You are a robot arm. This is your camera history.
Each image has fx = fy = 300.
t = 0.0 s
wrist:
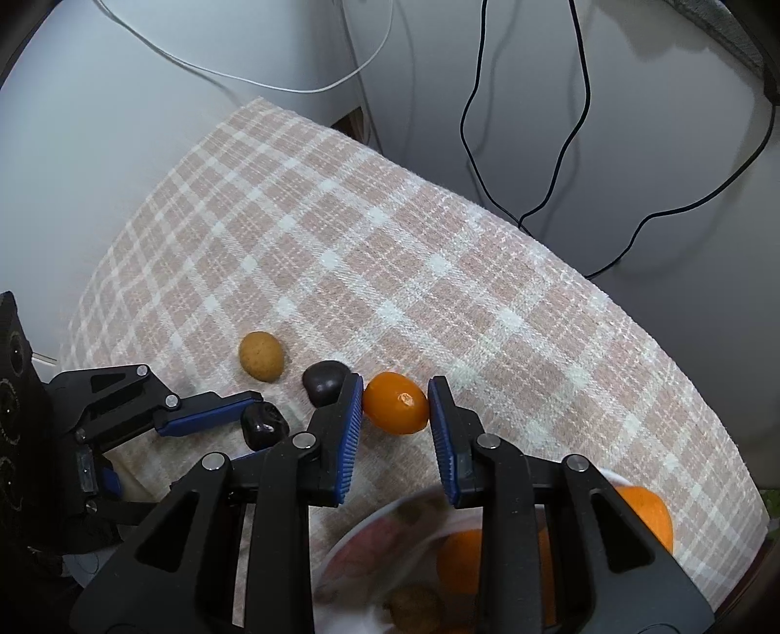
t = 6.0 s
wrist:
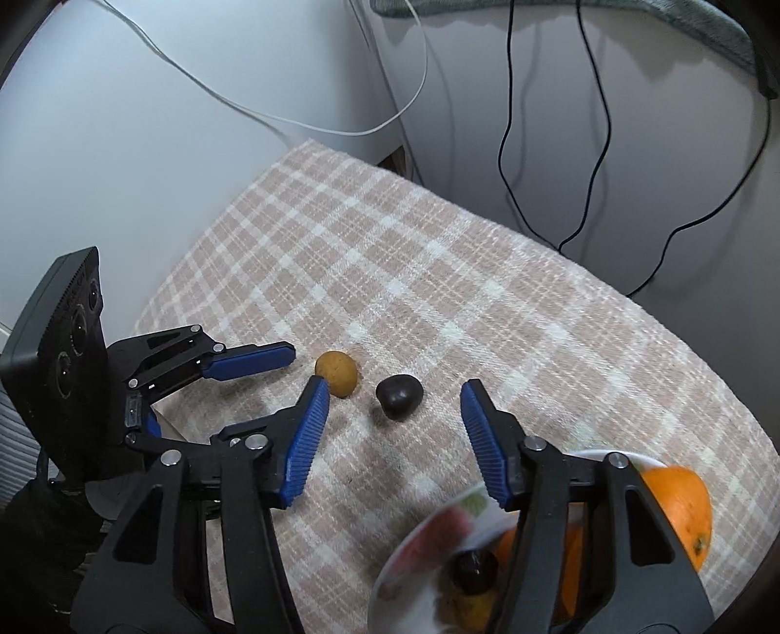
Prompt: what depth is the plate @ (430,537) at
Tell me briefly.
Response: About 10.5 cm from the camera.

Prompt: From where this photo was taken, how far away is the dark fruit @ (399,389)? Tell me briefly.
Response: 15.2 cm from the camera.

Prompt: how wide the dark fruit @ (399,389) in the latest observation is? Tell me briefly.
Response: That'd be about 2.5 cm.

